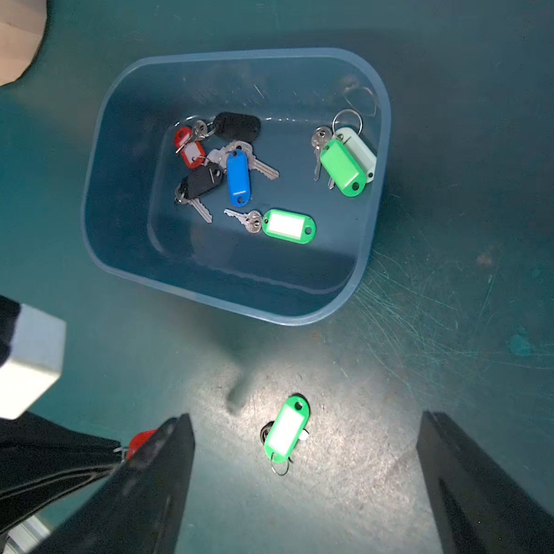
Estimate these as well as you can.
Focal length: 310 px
Operator: Going 21 inches along the direction the fingers point: short of the blue-tagged key located at column 236, row 166 still? True or false?
Robot: False
Operator: alignment move for the red-tagged key located at column 193, row 154 (inches)?
Robot: Left 4.3 inches / up 1.7 inches
Operator: Can you tell me the distance from the gripper's fingers to the green tag located at column 292, row 420 (inches)?
Robot: Roughly 6.6 inches
Operator: How far forward along the tool axis does the green-tagged key located at column 286, row 225 sit relative to the gripper's fingertips (inches)?
Robot: Roughly 7.4 inches
Operator: hmm, the blue-tagged key located at column 236, row 166... left of my hand or right?
Robot: Left
Operator: How much further along its pointing direction must the tool tip go to reach the level of the red-tagged key located at column 193, row 154 (inches)?
Robot: Roughly 10.0 inches
